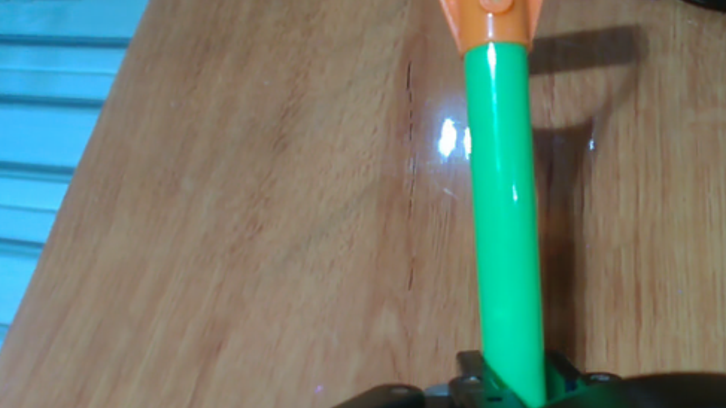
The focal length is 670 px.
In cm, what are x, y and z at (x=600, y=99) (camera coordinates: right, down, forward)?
(11.5, -5.1, 32.4)

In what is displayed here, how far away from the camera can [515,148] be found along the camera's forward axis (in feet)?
0.558

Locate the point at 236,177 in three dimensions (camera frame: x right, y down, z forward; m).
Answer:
(-0.065, -0.013, 0.354)

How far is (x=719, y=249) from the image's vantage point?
27.6 cm

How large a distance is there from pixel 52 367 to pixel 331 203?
0.151m

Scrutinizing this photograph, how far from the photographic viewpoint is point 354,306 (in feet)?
0.997

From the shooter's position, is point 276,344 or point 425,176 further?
point 425,176

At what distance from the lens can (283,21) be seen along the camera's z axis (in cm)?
39.9

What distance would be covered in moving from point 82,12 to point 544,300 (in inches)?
13.57

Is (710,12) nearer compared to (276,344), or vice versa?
(276,344)

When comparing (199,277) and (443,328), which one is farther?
(199,277)

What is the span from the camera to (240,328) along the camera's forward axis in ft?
1.024

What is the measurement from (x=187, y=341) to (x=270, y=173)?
93 millimetres

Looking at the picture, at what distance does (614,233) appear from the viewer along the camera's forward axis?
0.953 ft

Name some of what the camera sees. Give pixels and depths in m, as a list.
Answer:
- green shaft (504, 212): 0.169 m

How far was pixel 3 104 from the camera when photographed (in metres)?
0.424

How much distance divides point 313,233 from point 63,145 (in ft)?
0.549

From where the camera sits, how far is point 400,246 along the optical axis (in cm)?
31.3
